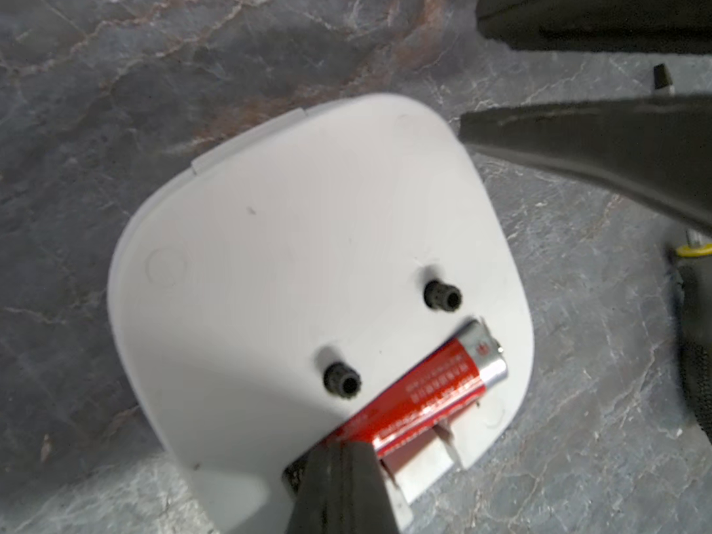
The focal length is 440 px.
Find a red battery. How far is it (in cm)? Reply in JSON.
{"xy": [462, 368], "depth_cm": 9.9}
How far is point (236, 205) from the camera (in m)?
0.087
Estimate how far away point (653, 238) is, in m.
0.190
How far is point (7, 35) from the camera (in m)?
0.105
